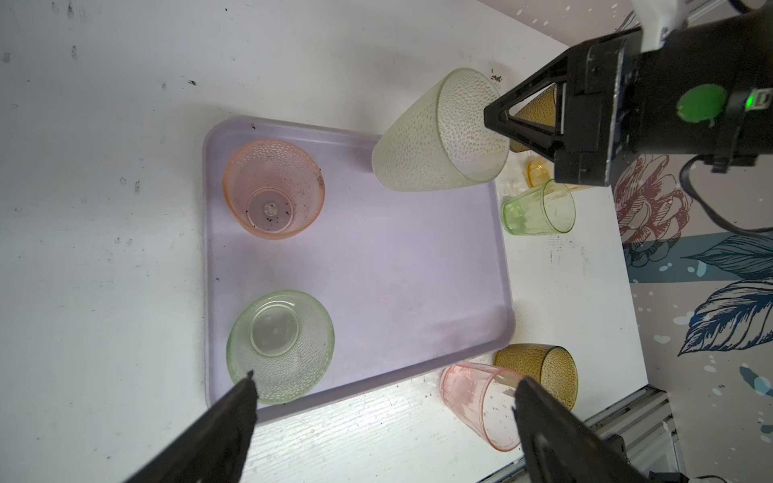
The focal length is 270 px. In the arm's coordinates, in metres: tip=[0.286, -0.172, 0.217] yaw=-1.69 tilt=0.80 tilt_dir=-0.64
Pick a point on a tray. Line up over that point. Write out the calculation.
Tray: pixel (398, 259)
Going straight down, the gripper lands at: (288, 330)
Error right in the picture ≈ 0.125 m
Error up in the picture ≈ 0.073 m
Picture right, in the arm's axes = (cos(yaw), sin(yaw)) = (cos(-1.69), sin(-1.69)) = (-0.119, -0.993)
Picture up, in the arm's axes = (-sin(yaw), cos(yaw)) = (0.993, -0.119)
Move = error right × picture right + error up × picture up = 0.125 × (-0.119, -0.993) + 0.073 × (0.993, -0.119) = (0.058, -0.133) m
Target = tip + move = (0.286, -0.172) + (0.058, -0.133) = (0.344, -0.305) m
Length of the move = √(0.058² + (-0.133)²) = 0.145 m
Lined up already (within 0.02 m)? 0.145 ≥ 0.02, so no
